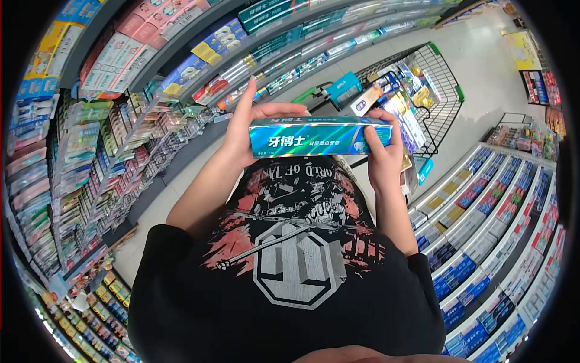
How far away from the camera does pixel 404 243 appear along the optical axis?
0.306m

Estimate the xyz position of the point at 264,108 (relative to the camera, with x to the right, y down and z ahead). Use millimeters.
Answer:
(-42, -123, 290)

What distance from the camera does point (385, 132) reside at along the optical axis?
0.270 meters

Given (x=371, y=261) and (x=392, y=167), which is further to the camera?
(x=392, y=167)

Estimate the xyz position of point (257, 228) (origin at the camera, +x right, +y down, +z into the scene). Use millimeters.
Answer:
(-39, 58, 226)

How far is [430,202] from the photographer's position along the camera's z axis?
134.0 cm

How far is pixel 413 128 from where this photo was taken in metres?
0.514

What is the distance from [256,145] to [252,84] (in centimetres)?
9.5

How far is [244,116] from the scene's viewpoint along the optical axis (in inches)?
9.95

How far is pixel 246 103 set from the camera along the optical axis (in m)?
0.248

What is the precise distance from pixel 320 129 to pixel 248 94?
0.119 m

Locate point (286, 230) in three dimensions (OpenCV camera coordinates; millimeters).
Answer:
(-3, 61, 233)

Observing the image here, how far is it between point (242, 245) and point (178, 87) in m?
0.554

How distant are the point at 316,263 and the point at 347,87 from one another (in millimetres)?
518

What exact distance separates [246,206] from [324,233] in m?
0.133

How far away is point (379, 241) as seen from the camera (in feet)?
0.761

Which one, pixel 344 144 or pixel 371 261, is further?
pixel 344 144

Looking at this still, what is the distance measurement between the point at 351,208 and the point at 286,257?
0.511ft

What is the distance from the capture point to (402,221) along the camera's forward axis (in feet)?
1.005

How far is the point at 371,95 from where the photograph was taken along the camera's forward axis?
1.672 feet
